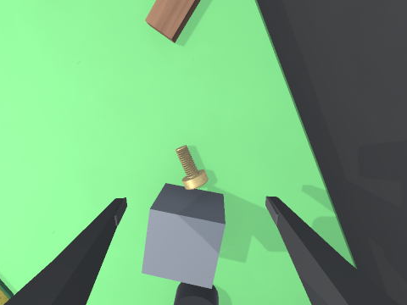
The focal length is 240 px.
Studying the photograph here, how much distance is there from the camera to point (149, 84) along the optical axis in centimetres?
21.2

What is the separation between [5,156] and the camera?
0.23 meters

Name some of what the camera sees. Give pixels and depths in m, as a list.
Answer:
- bolt (190, 170): 0.210 m
- block (171, 16): 0.185 m
- cube (185, 236): 0.179 m

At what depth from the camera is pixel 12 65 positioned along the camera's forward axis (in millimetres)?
214

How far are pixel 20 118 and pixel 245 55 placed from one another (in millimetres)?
223

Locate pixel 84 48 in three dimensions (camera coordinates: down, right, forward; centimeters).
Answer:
(-9.4, -10.7, 20.7)

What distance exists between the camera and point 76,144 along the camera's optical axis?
227 mm

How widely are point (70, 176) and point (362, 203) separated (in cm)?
40.4

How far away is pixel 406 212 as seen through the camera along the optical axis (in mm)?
273

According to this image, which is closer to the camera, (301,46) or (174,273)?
(174,273)

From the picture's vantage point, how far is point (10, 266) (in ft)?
0.87

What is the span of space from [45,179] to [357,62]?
0.34m

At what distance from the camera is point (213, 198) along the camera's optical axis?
216mm

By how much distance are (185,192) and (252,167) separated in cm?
6.6

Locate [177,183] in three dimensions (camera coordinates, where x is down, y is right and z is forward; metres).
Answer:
(0.030, -0.026, 0.230)

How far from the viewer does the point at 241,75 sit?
206 millimetres
